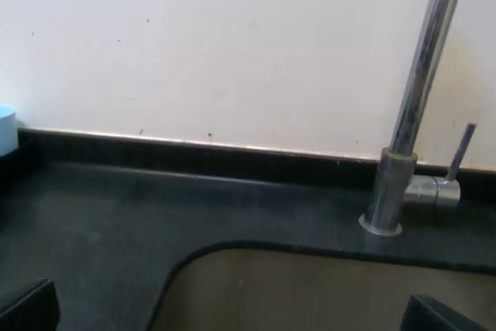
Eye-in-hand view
Q1. How much reach is still needed along the approach axis to get level with the faucet?
a. 23.3 inches b. 10.6 inches
A1. b

Q2. Should the jaws be shifted right to match up with the faucet?
a. No b. Yes
A2. b

